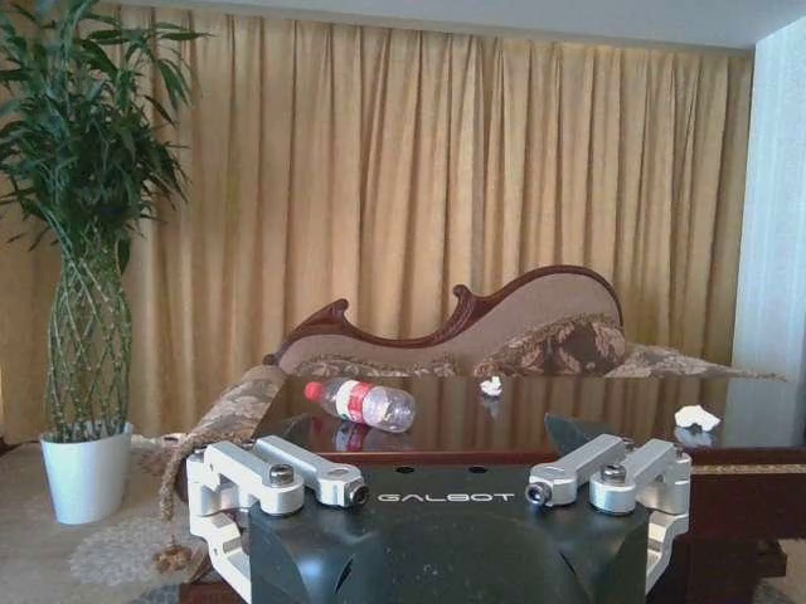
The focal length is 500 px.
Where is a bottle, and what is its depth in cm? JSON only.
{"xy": [382, 408], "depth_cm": 75.6}
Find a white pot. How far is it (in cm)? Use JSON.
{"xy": [88, 472], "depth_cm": 198.1}
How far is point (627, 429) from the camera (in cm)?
81.0
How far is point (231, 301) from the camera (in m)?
2.745
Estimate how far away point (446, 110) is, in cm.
277.7
